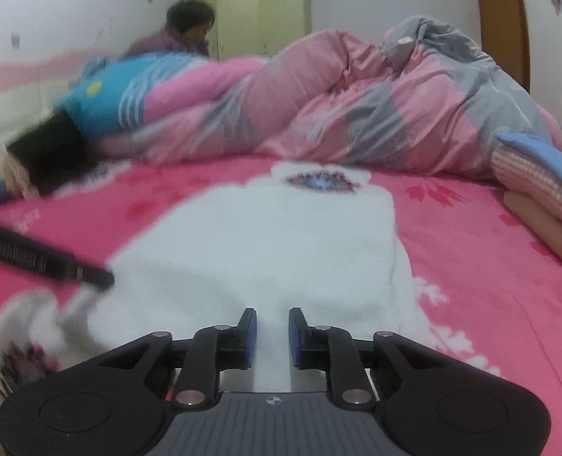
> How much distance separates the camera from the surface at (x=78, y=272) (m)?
~0.144 metres
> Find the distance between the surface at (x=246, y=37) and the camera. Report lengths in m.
~1.940 metres
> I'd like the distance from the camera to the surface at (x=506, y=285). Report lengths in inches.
~8.2 inches
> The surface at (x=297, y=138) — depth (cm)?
~58.0 centimetres
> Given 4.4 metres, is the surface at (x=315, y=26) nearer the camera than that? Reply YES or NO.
YES
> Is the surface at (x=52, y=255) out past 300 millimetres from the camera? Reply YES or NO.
NO
